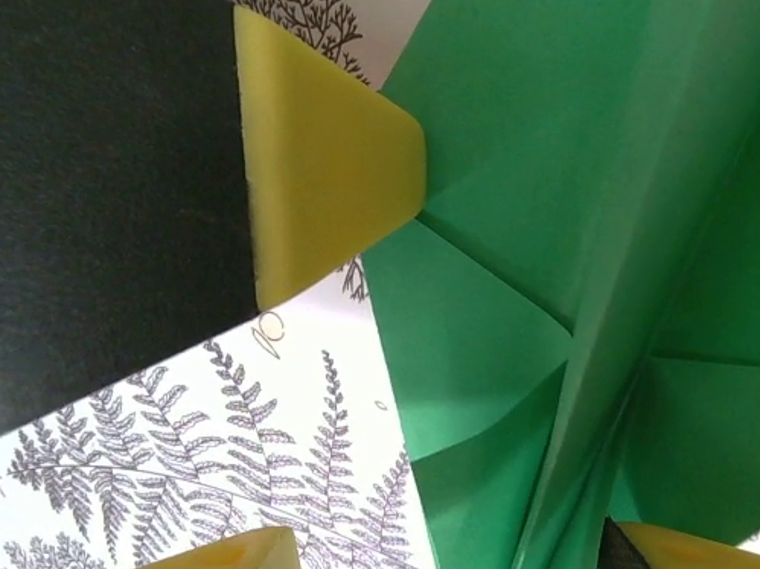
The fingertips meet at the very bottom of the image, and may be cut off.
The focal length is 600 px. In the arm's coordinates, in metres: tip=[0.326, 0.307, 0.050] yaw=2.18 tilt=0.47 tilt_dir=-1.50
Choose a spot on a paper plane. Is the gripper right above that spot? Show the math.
Paper plane: pixel (622, 218)
Going straight down, the gripper lands at: (495, 487)
Error right in the image ≈ 0.021 m
Error up in the image ≈ 0.050 m
Image right, in the arm's axes = (cos(yaw), sin(yaw)) = (cos(2.18), sin(2.18)) = (-0.572, 0.820)
Image up, in the arm's axes = (-sin(yaw), cos(yaw)) = (-0.820, -0.572)
Move = error right * image right + error up * image up = 0.021 * (-0.572, 0.820) + 0.050 * (-0.820, -0.572) = (-0.053, -0.011) m
Goal = tip + move = (0.326, 0.307) + (-0.053, -0.011) = (0.273, 0.296) m
Length of the move = sqrt((-0.053)^2 + (-0.011)^2) = 0.054 m
Lined up (within 0.02 m)? 0.054 >= 0.02, so no
